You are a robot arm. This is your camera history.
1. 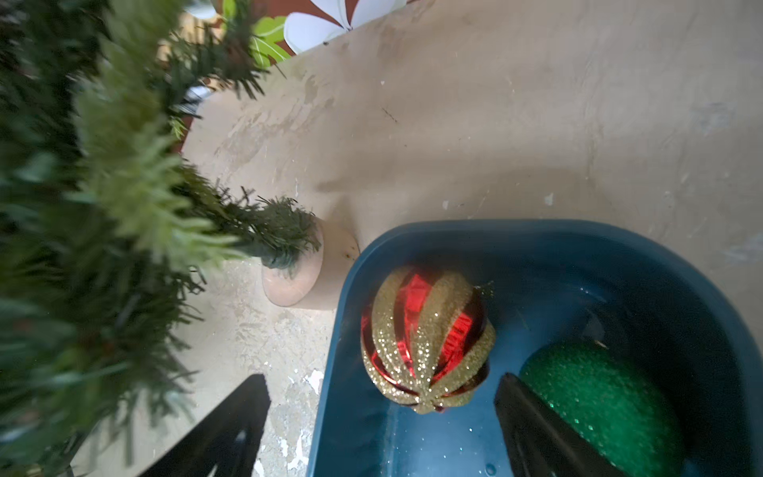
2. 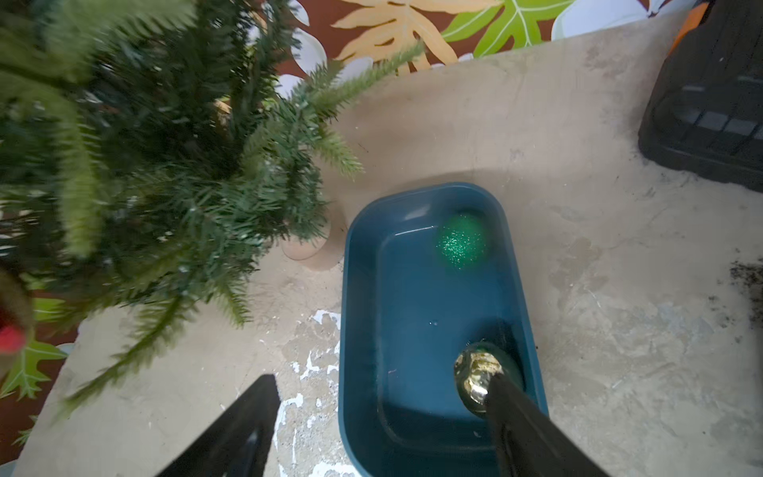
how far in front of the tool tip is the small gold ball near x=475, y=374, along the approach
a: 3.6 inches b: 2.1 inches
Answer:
a: 3.6 inches
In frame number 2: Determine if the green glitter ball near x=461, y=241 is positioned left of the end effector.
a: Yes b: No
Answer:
b: No
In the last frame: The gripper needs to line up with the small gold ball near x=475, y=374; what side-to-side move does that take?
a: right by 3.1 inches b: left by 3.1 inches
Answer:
a: right by 3.1 inches
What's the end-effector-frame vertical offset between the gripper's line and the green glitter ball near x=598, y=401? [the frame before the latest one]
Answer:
down by 0.5 inches
